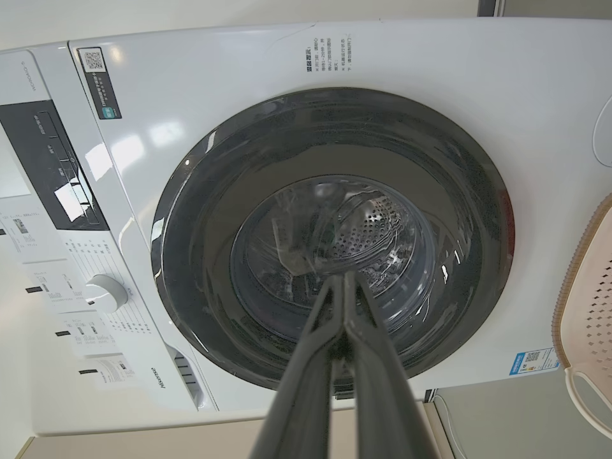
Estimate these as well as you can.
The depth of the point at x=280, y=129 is 0.36 m.
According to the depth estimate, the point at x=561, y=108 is 0.37 m from the camera.
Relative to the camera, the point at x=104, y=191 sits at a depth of 0.43 m.
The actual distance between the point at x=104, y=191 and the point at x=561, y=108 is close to 0.59 m.
